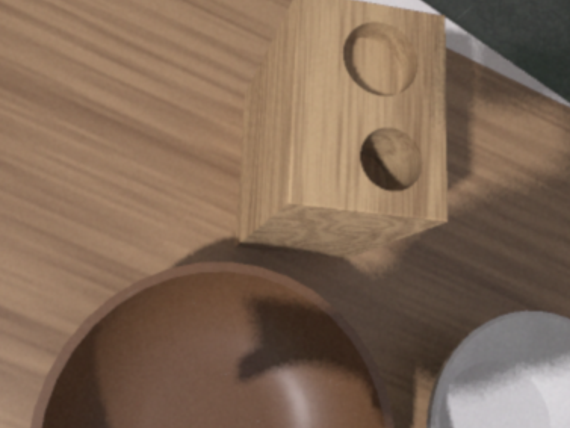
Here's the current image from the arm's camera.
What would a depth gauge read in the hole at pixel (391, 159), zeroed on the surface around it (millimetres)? 22 mm.
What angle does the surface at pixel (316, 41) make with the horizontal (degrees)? 0 deg.
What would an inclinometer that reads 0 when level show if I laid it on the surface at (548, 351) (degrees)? 55 deg.
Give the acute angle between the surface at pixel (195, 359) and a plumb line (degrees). 90 deg.
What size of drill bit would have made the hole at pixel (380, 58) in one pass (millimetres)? 22 mm.
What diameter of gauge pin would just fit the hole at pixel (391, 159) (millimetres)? 18 mm.
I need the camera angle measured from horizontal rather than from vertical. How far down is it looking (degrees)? 70 deg.
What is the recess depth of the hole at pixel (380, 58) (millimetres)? 9 mm.
